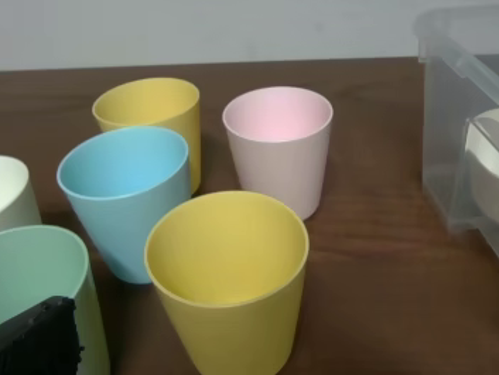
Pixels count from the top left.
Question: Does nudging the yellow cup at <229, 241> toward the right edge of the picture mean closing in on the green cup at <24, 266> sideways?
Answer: no

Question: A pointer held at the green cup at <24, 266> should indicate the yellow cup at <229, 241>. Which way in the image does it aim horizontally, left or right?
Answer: right

